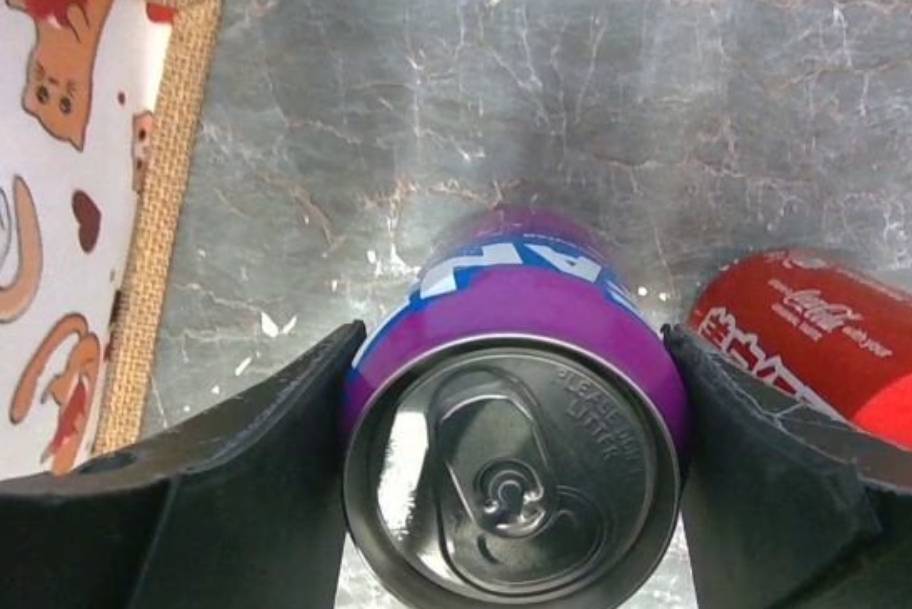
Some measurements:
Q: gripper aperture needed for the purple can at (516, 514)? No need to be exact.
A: Somewhere near 6 cm.
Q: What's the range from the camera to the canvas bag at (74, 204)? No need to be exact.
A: Depth: 15 cm.
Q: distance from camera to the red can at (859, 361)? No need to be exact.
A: 13 cm, roughly.
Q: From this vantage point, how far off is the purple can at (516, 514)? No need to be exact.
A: The camera is 10 cm from the purple can at (516, 514).
